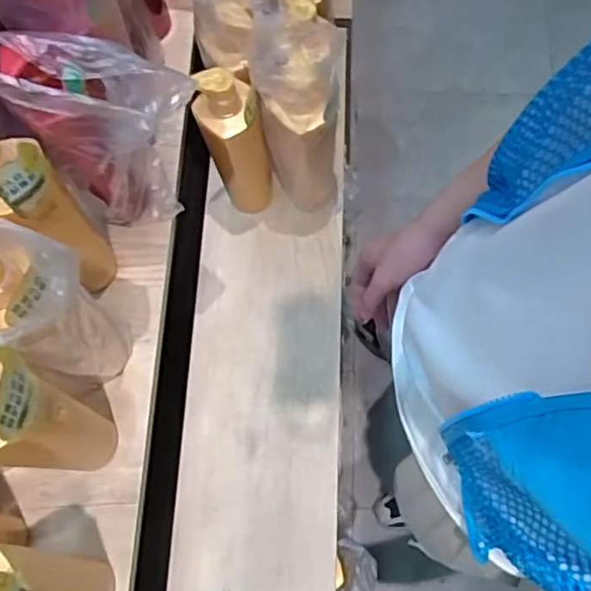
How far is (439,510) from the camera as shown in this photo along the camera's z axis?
564mm

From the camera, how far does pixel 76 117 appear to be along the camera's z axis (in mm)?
561

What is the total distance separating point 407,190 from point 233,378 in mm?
1004

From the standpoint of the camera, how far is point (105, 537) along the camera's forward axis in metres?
0.645

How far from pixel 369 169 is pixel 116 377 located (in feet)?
3.639

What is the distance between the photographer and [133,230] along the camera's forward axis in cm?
77.2

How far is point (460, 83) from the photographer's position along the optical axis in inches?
72.07

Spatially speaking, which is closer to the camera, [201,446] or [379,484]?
[201,446]

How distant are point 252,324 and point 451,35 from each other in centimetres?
142.9

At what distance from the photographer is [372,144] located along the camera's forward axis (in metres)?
1.768

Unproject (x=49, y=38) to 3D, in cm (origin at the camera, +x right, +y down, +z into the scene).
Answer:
(-19.7, -20.9, 54.5)

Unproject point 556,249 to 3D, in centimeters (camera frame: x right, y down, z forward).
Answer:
(13.4, -2.4, 30.0)

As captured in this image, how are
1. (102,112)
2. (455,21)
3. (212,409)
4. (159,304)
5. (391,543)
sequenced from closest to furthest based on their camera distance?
(102,112) → (159,304) → (212,409) → (391,543) → (455,21)

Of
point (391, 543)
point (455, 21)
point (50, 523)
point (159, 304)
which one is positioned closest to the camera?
point (50, 523)

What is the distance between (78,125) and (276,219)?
1.239ft

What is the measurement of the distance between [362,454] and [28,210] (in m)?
1.080

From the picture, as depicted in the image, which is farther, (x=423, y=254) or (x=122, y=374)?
(x=122, y=374)

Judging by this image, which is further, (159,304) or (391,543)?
(391,543)

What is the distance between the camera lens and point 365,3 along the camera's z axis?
1905 mm

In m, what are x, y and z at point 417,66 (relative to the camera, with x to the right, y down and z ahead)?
(0.374, -0.685, 1.847)

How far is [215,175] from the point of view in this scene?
0.920 m

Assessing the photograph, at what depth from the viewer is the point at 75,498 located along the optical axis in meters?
0.665

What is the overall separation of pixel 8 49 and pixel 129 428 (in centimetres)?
36.8
